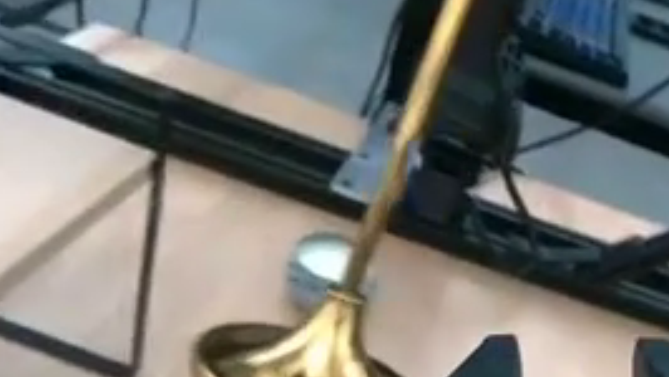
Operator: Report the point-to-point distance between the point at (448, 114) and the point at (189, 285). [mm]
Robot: 217 millimeters
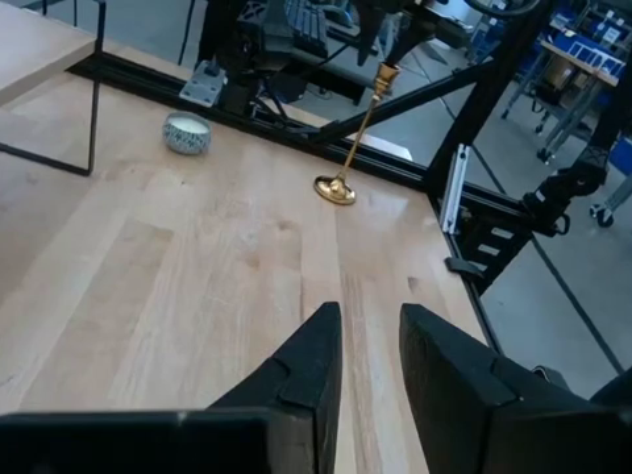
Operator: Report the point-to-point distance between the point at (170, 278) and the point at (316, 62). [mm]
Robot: 702 millimeters
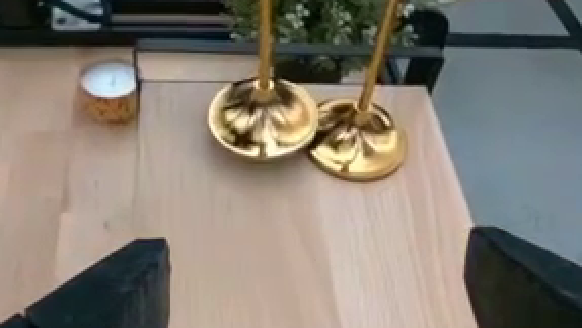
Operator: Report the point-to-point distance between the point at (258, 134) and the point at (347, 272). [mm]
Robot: 102 millimeters
